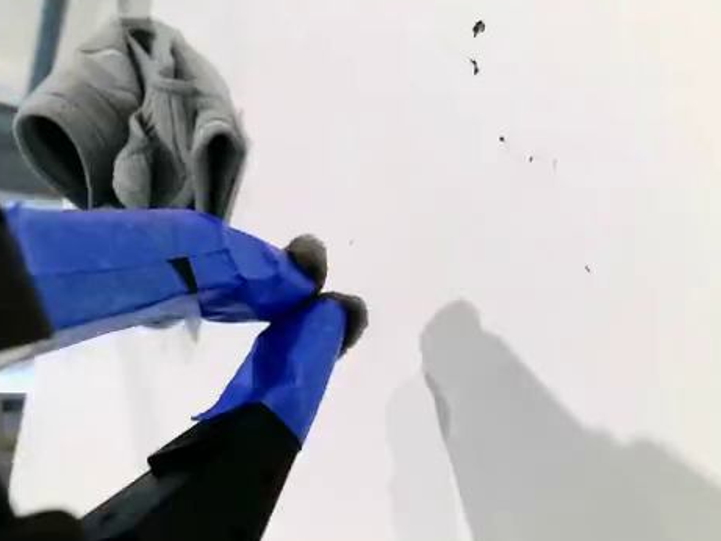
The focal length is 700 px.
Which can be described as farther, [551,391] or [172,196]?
[172,196]

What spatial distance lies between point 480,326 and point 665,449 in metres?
0.045

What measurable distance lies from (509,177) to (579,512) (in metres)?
0.062

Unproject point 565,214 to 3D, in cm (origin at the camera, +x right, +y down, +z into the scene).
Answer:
(3.6, -1.0, 12.3)

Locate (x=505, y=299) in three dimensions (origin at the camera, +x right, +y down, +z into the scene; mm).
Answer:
(28, 6, 135)

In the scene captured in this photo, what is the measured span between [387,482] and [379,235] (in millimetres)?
59

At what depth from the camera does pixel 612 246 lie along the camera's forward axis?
0.114 m

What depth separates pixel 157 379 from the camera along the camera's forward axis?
0.346 meters

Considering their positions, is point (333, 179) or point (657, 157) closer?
point (657, 157)

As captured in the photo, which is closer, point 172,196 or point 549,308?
point 549,308

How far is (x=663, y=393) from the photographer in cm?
10.4

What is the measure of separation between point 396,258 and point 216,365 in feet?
0.422

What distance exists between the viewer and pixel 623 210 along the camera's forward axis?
4.43 inches

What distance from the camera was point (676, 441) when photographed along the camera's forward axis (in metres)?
0.102

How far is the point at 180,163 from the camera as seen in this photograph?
0.285m

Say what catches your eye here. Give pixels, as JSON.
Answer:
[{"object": "towel", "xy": [135, 128]}]

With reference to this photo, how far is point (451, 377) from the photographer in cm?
14.8

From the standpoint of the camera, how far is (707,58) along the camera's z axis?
101 mm
